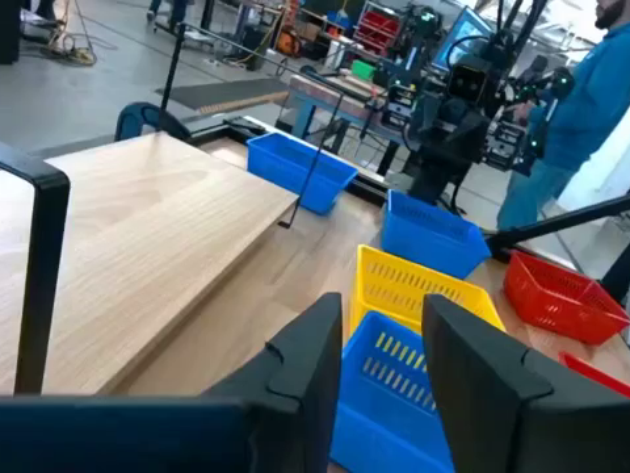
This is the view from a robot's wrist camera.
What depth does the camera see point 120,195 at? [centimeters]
~39.9 centimeters

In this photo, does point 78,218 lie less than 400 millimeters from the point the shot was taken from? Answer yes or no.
yes

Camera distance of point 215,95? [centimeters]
~361.6 centimeters

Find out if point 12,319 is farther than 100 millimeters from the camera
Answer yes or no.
yes

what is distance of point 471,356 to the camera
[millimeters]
~72 millimeters

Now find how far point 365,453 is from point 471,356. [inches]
~8.7 inches

